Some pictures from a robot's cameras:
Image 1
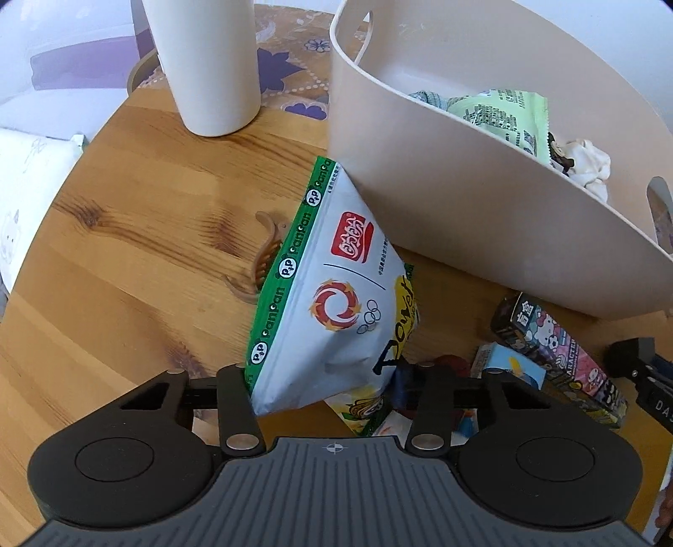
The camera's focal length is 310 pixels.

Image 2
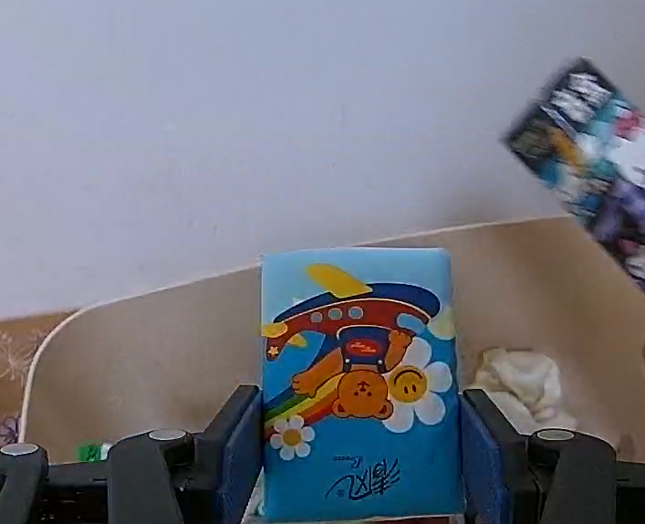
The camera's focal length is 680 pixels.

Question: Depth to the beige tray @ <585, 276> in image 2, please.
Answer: 32.0 centimeters.

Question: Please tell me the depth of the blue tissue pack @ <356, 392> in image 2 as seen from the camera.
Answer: 13.5 centimeters.

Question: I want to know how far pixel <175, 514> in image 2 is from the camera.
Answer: 8.1 centimeters.

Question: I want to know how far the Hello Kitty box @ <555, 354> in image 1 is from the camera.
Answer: 16.0 centimeters.

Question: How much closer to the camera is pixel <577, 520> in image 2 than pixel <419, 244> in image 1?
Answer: 9.9 centimeters.

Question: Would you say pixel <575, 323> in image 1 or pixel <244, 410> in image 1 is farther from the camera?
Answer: Pixel <575, 323> in image 1.

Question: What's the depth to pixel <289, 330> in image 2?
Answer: 14.1 centimeters.

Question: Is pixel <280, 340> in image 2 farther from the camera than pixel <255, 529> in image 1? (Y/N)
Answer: Y.

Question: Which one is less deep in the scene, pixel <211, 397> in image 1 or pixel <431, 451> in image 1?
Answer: Pixel <431, 451> in image 1.

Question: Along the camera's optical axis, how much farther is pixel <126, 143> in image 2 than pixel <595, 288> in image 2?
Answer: 5.3 centimeters.

